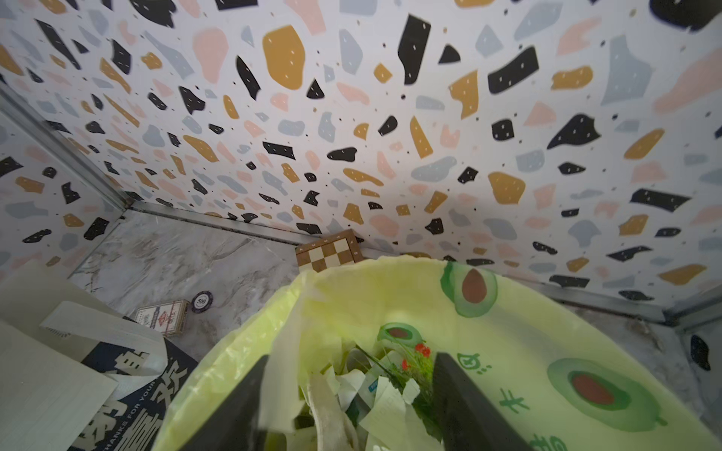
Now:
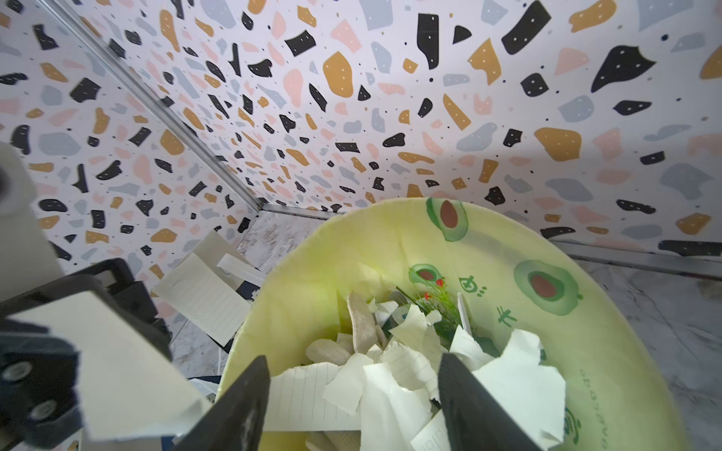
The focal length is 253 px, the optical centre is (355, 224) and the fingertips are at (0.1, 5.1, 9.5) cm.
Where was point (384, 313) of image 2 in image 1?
[350, 392]
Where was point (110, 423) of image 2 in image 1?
out of view
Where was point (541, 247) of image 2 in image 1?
[597, 346]
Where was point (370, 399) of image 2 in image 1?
out of view
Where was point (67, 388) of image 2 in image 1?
out of view
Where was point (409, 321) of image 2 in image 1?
[382, 402]
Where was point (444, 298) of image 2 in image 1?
[419, 363]
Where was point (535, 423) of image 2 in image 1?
out of view
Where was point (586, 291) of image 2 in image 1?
[672, 416]
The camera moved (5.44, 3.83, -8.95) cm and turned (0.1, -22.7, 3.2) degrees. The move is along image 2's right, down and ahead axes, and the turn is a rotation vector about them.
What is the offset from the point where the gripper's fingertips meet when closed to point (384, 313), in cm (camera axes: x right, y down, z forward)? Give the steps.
Match in image 1: (350, 392)
Lens distortion: small
With the camera's turn undone = (350, 392) rotated by (-0.1, 22.7, -3.2) degrees = (466, 404)
Shift in y = 404 - 313 = 91 px
Pixels from centre = 404 - 224 = 180 px
Depth = (focal length × move down - pixels from centre × move ahead) / shift = (253 × 3.83 - 180 × (-8.95)) / 91 = (968.99 - (-1611)) / 91 = 2579.99 / 91 = 28.4 cm
Right of the camera ≈ 3.3 cm
Down from the camera ≈ 9.4 cm
From the fingertips = (right, down, depth) - fingertips = (3.3, 9.4, 28.4) - (0.1, 5.1, 9.5) = (3.2, 4.3, 18.9) cm
Between the fingers? no
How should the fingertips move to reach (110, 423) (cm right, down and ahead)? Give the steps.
Match in image 1: out of view, so can't triangulate
Depth by eye ≈ 7.8 cm
Right of the camera ≈ -7.6 cm
Down from the camera ≈ 5.8 cm
From the fingertips = (right, down, depth) - fingertips = (-7.6, 5.8, 7.8) - (0.1, 5.1, 9.5) = (-7.7, 0.7, -1.7) cm
Between the fingers? no
